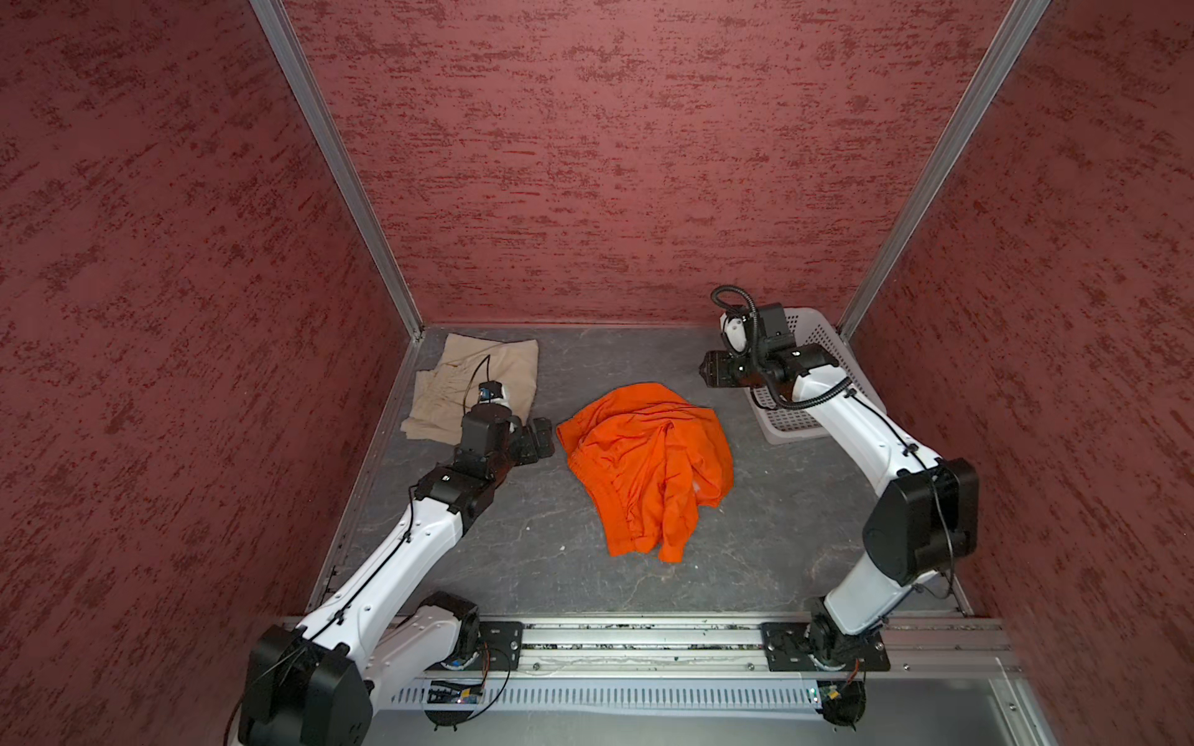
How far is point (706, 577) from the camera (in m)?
0.825
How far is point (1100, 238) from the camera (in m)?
0.629
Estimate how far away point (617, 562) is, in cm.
83.8
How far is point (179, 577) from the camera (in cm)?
58.5
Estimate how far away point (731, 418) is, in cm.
104.5
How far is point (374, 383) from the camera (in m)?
1.070
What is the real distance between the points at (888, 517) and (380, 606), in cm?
53.6
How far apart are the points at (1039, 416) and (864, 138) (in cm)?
58.7
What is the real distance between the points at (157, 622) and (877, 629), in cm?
94.8
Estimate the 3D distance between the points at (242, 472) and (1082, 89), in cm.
137.0
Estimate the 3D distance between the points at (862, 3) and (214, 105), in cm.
99.1
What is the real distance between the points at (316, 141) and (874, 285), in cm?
127.8
